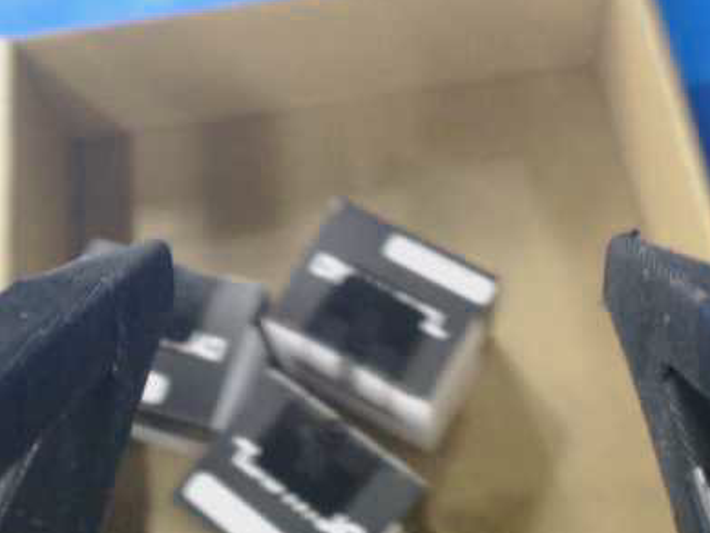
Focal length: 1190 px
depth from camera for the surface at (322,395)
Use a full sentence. The camera sees the surface at (322,395) at a depth of 15.9 inches.
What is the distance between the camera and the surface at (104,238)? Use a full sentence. In this image, the depth of the surface at (104,238) is roughly 17.3 inches.
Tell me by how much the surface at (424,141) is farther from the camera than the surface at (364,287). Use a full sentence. From the camera, the surface at (424,141) is more distant than the surface at (364,287) by 3.1 inches.
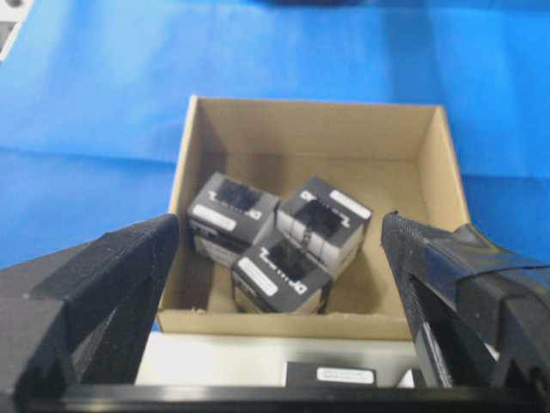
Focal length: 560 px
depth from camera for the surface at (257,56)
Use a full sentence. The camera sees the surface at (257,56) at a depth of 24.6 inches.
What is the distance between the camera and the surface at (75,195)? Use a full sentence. In this image, the depth of the surface at (75,195) is roughly 19.6 inches.
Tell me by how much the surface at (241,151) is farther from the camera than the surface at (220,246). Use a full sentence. From the camera, the surface at (241,151) is more distant than the surface at (220,246) by 3.9 inches.
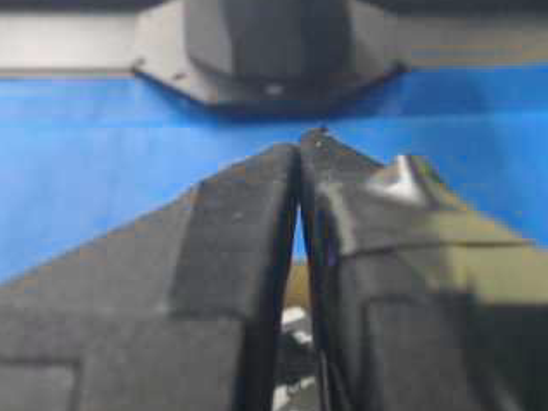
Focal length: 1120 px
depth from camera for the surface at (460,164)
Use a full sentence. The camera sees the surface at (460,164) at a depth of 29.0 inches.
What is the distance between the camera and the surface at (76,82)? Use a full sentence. In this image, the depth of the surface at (76,82) is roughly 32.5 inches.
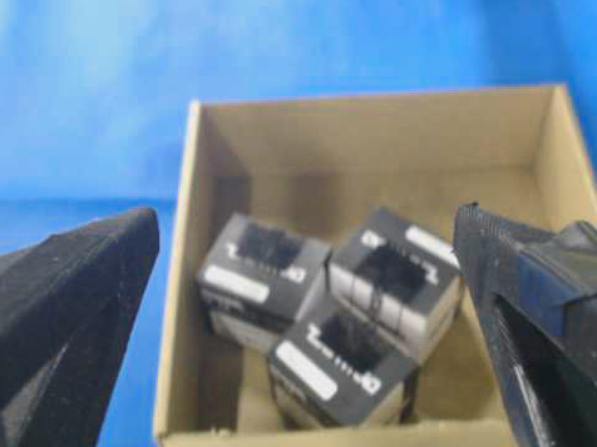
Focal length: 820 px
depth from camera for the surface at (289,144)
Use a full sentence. The camera sees the surface at (289,144) at a depth of 19.9 inches.
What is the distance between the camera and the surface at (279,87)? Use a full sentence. In this image, the depth of the surface at (279,87) is roughly 22.9 inches.
